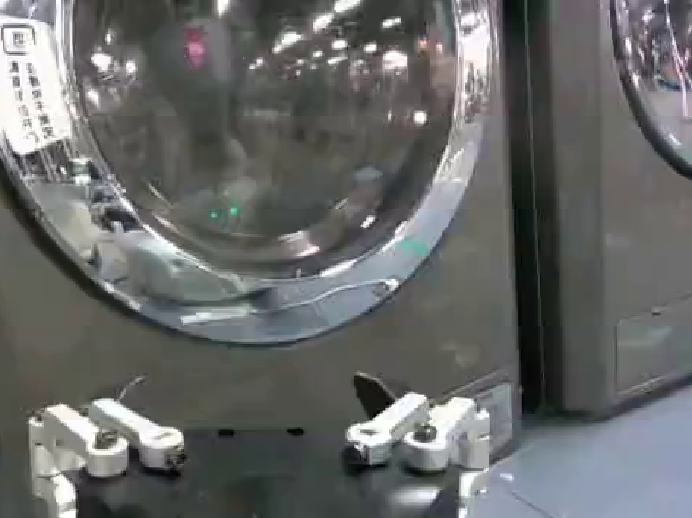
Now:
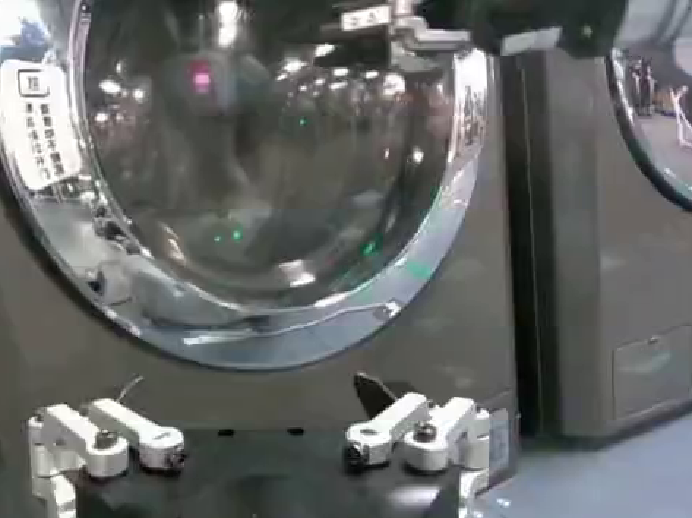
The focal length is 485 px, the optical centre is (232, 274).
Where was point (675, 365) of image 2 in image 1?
[676, 337]
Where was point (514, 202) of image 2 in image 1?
[516, 174]
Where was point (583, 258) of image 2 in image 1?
[586, 229]
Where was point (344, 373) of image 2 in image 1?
[347, 349]
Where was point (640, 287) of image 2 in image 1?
[643, 259]
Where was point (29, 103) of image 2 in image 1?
[15, 61]
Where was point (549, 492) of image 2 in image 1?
[552, 466]
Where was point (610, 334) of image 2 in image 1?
[613, 306]
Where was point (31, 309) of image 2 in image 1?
[23, 285]
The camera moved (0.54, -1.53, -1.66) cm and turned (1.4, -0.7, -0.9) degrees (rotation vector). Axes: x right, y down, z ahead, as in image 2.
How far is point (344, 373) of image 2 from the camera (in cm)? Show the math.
In image 1: (347, 349)
Lens distortion: small
Corrected for the turn = (347, 349) rotated by (-1.4, 0.7, 0.9) degrees = (352, 363)
Shift in y = 363 - 373 = -10 px
Pixels from centre = 363 - 274 = 89 px
Depth = (focal length × move down - pixels from centre × move ahead) / shift = (485 × (-1.53) - 89 × (-1.66)) / (-10) = (-742.05 - (-147.74)) / (-10) = -594.31 / (-10) = 59.4 cm
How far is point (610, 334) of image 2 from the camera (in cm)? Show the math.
In image 1: (613, 306)
Lens distortion: small
Corrected for the turn = (613, 306) rotated by (-1.4, 0.7, 0.9) degrees = (623, 324)
Shift in x = 623 - 610 = 13 px
Pixels from centre = 623 - 232 = 391 px
Depth = (focal length × move right - pixels from centre × move ahead) / shift = (485 × 0.54 - 391 × (-1.66)) / 13 = (261.9 - (-649.06)) / 13 = 910.96 / 13 = 70.1 cm
